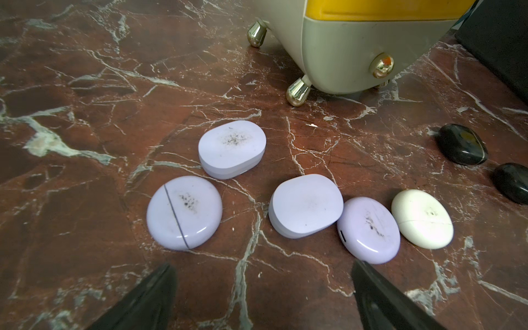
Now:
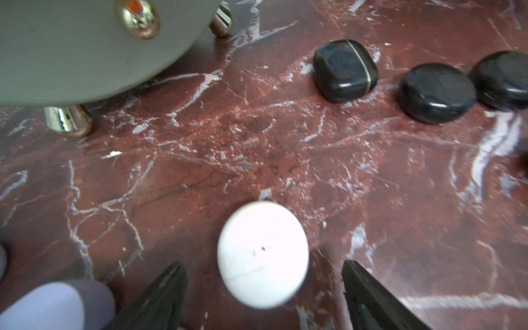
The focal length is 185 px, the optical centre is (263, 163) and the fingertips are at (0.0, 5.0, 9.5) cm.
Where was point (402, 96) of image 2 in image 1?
[499, 176]
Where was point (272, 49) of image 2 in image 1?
[408, 111]
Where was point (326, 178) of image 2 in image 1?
[446, 200]
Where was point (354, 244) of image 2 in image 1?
[466, 244]
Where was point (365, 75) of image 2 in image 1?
[481, 153]
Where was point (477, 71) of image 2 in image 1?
out of view
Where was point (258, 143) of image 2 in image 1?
[403, 161]
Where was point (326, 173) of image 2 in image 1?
[446, 198]
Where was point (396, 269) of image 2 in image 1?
[493, 270]
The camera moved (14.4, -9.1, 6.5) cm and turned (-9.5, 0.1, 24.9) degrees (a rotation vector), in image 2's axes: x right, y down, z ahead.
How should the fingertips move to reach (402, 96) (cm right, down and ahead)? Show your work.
Same point in image 1: (499, 176)
Lens distortion: small
With the camera's turn undone = (499, 176) rotated by (9.5, -0.1, -24.9) degrees = (486, 41)
Disparity in x = 486 - 402 = 84 px
Pixels from centre = 486 - 263 = 223 px
Depth = (focal length × move right - pixels from centre × move ahead) / disparity = (185 × 14.4 - 223 × 6.5) / 84 = (2664 - 1449.5) / 84 = 1214.5 / 84 = 14.5 cm
Right of the camera ≈ 10.9 cm
Down from the camera ≈ -5.0 cm
From the fingertips = (right, down, depth) - fingertips = (10.9, -5.0, 14.5) - (0.0, 5.0, 9.5) = (10.9, -10.0, 5.0) cm
Is that point where the fingertips would close? no
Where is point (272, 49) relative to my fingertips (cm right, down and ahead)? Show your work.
Same point in image 1: (408, 111)
Lens distortion: small
With the camera's turn undone = (408, 111) rotated by (9.5, -0.1, -24.9) degrees = (375, 14)
Disparity in x = 375 - 272 = 103 px
Pixels from centre = 375 - 263 = 112 px
Depth = (focal length × move right - pixels from centre × move ahead) / disparity = (185 × 14.4 - 112 × 6.5) / 103 = (2664 - 728) / 103 = 1936 / 103 = 18.8 cm
Right of the camera ≈ 0.9 cm
Down from the camera ≈ -10.9 cm
From the fingertips = (right, down, depth) - fingertips = (0.9, -10.9, 18.8) - (0.0, 5.0, 9.5) = (0.9, -15.9, 9.3) cm
Is that point where the fingertips would close? no
